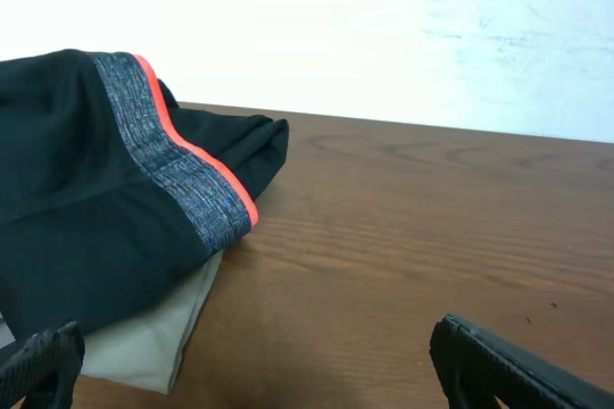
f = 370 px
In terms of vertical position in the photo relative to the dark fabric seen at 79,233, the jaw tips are further down.
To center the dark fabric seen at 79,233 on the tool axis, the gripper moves 94 mm left and 26 mm down.
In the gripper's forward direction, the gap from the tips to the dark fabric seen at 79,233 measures 95 mm.
